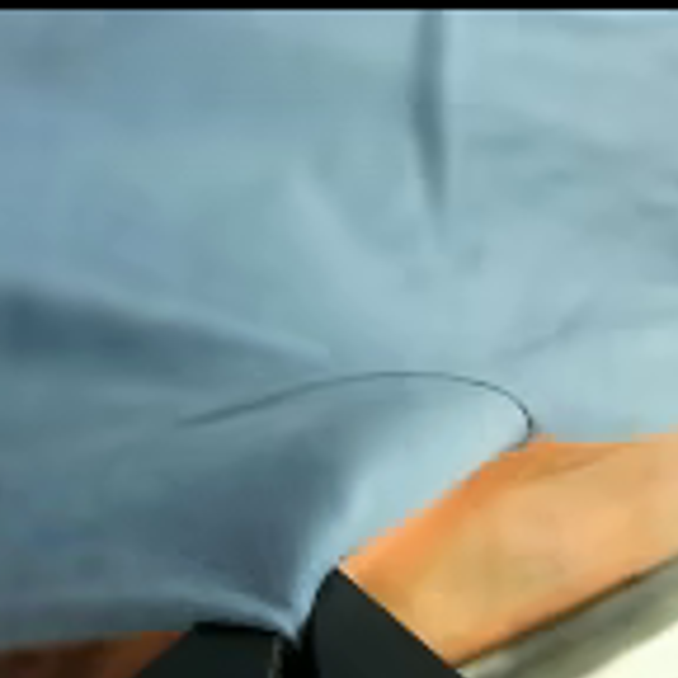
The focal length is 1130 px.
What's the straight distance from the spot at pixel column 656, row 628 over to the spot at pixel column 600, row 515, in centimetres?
9.0 centimetres
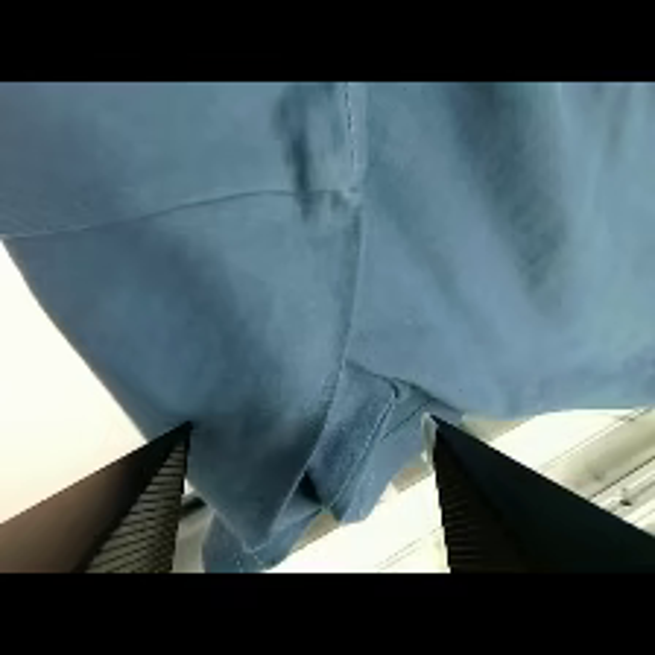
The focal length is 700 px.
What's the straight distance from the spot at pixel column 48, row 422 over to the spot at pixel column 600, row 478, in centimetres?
31.1 centimetres
